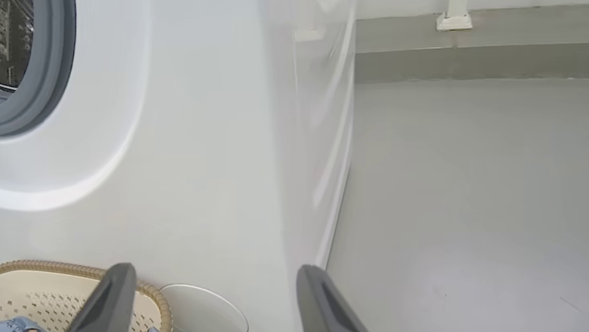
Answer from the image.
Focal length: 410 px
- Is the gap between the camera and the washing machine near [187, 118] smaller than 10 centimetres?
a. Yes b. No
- b.
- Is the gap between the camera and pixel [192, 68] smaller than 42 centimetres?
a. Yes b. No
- a.
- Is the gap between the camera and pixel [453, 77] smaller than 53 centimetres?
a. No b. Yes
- a.
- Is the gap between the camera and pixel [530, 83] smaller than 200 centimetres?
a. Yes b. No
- a.
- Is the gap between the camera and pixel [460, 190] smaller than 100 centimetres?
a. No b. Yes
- b.
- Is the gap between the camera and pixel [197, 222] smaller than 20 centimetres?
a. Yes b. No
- b.
